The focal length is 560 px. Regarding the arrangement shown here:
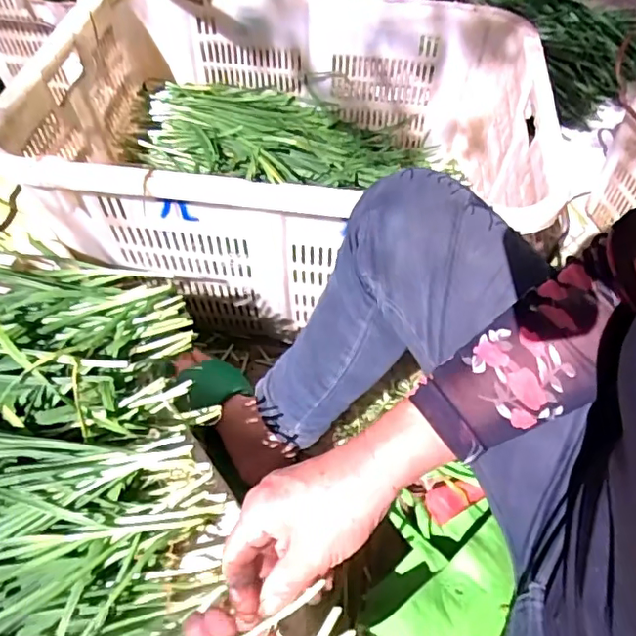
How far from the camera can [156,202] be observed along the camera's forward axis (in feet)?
2.109

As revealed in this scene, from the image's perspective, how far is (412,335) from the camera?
49.2cm

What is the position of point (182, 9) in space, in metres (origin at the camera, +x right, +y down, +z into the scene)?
(-0.205, -0.469, 0.839)

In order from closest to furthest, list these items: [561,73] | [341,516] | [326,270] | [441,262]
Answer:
[341,516] < [441,262] < [326,270] < [561,73]

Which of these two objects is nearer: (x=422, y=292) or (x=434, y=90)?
(x=422, y=292)

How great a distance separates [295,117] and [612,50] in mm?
871

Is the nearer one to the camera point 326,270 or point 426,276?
point 426,276

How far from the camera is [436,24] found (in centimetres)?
84.2

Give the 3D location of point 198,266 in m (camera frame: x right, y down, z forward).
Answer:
(-0.153, -0.068, 0.736)

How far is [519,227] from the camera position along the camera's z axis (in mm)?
587

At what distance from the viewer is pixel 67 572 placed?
46.0cm

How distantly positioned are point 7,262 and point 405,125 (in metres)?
0.682

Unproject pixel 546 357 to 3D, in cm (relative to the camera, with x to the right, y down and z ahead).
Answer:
(14.0, 2.4, 33.7)

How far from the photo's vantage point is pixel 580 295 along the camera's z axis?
33.3cm

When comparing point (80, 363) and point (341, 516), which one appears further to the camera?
point (80, 363)

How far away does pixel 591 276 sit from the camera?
1.096ft

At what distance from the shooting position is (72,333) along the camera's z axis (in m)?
0.566

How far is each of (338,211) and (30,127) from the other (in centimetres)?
39.6

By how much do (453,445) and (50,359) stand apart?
0.371 metres

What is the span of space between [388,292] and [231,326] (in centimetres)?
43.5

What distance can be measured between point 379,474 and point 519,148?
0.584m

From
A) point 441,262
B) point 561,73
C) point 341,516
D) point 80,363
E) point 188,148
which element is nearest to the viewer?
point 341,516

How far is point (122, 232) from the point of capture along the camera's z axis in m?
0.697
